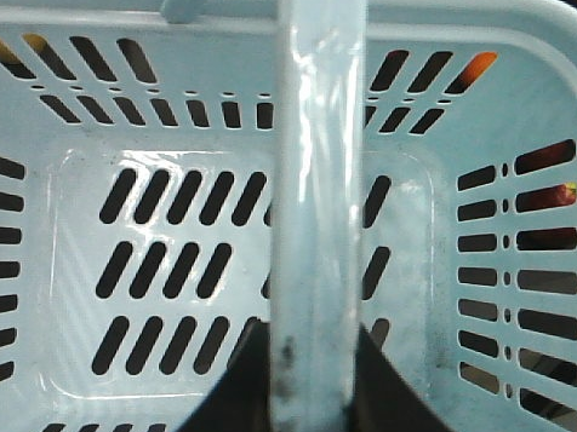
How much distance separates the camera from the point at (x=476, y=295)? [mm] 299
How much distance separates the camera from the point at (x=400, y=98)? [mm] 275
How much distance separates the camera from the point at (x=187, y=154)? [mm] 335
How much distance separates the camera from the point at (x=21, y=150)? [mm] 298
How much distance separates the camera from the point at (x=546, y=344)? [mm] 242
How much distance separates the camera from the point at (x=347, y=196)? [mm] 91
